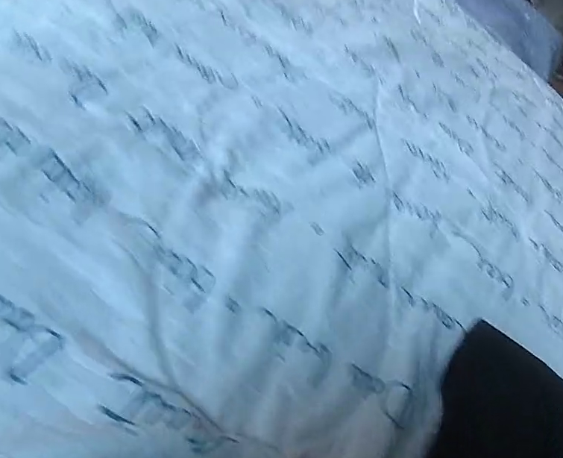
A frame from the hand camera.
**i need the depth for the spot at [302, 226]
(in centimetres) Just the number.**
28.4

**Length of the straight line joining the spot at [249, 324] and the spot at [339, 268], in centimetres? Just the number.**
6.7

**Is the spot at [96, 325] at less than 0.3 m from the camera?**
yes

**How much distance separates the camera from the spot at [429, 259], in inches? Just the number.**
12.4

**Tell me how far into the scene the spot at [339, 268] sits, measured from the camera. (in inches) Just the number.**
10.8

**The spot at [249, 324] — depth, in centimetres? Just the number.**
22.7

